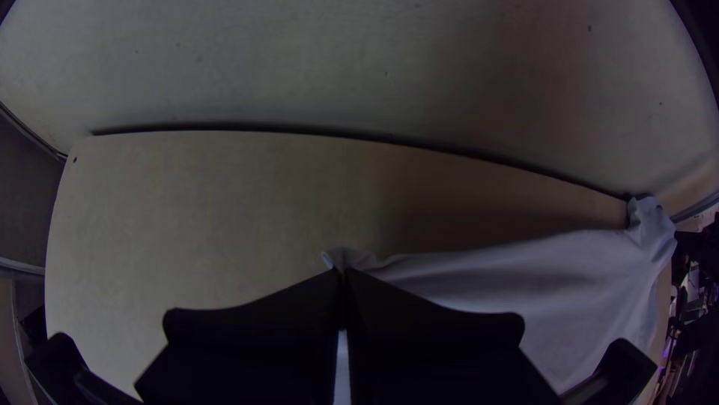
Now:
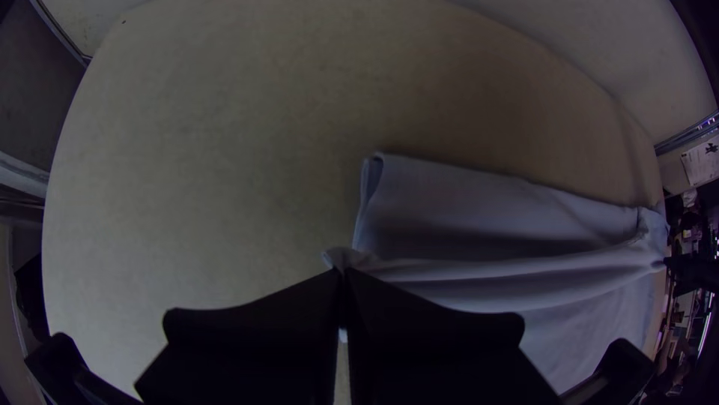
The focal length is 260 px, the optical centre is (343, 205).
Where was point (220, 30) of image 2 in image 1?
[161, 239]
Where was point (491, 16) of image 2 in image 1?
[522, 156]
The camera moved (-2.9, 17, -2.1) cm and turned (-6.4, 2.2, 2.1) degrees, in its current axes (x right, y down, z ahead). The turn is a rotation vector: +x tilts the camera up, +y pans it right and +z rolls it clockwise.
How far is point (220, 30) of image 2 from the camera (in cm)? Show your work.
In image 1: (161, 239)
Lens distortion: too large to triangulate
Depth: about 17.3 cm
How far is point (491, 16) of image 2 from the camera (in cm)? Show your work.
In image 1: (522, 156)
Lens distortion: too large to triangulate
Depth: about 22.7 cm
